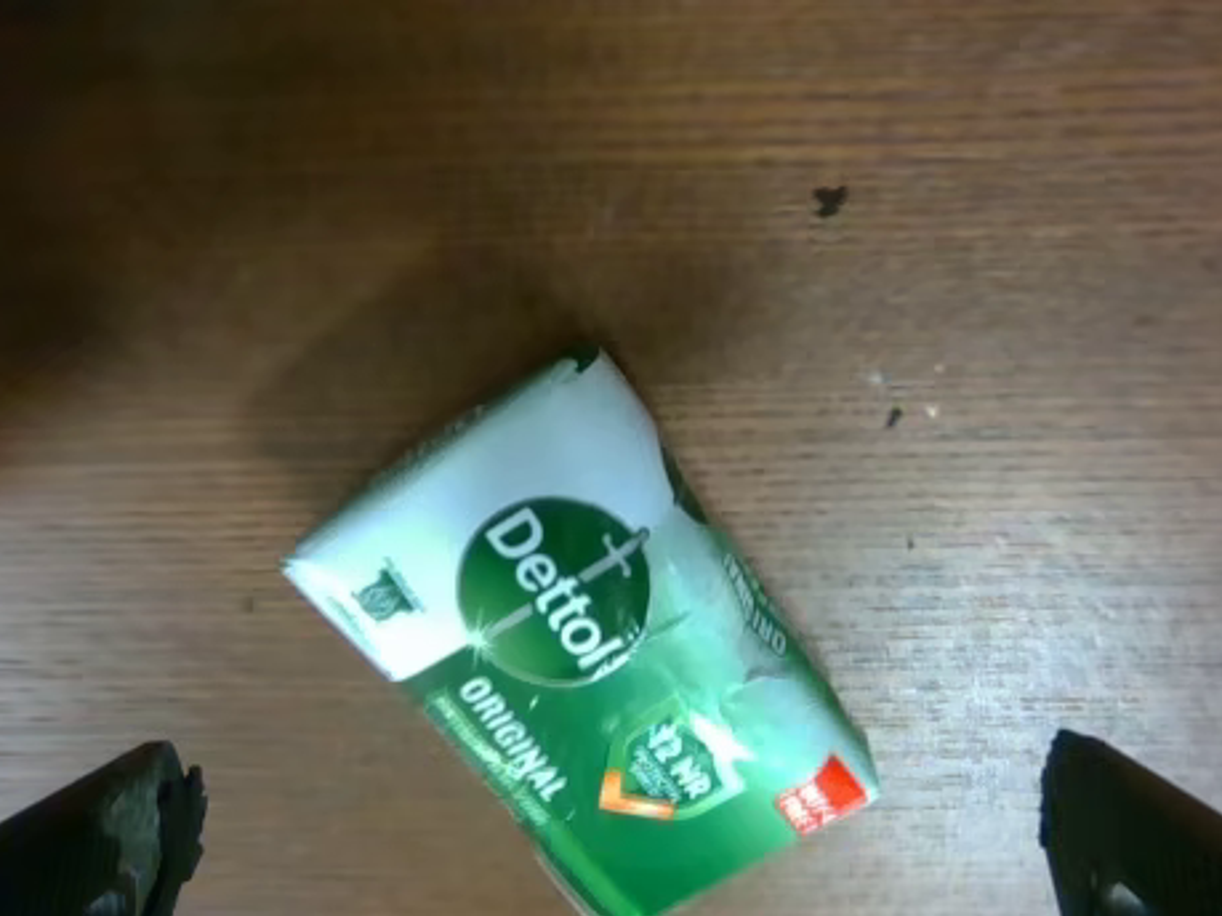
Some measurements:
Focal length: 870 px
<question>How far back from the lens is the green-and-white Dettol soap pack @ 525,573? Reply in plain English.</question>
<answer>The depth is 12.1 centimetres.</answer>
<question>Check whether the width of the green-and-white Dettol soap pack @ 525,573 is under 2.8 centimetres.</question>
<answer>No</answer>
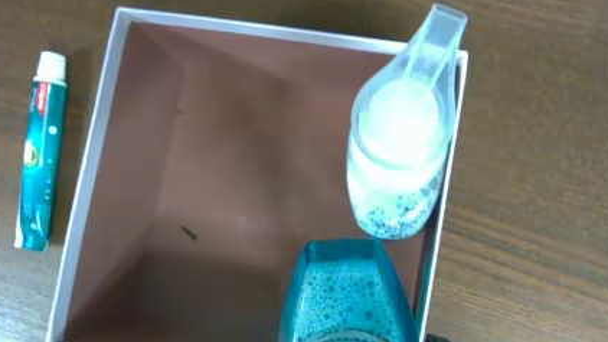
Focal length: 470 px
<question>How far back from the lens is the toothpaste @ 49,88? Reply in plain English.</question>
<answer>The depth is 33.9 centimetres.</answer>
